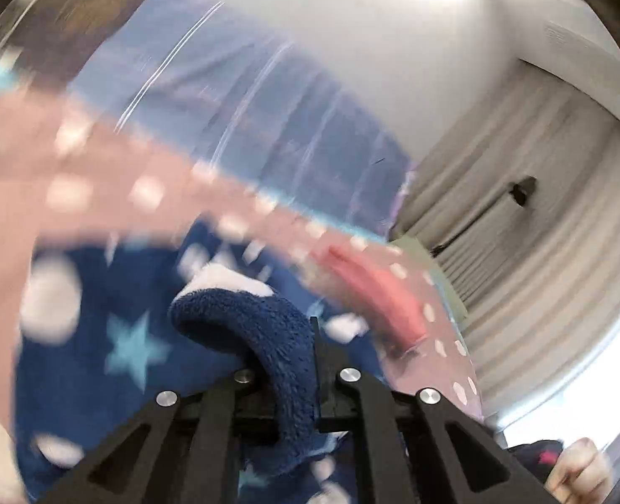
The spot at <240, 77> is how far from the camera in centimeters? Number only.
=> 67.2
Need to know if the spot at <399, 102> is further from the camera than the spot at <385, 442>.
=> Yes
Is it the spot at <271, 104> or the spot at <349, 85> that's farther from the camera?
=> spot at <349, 85>
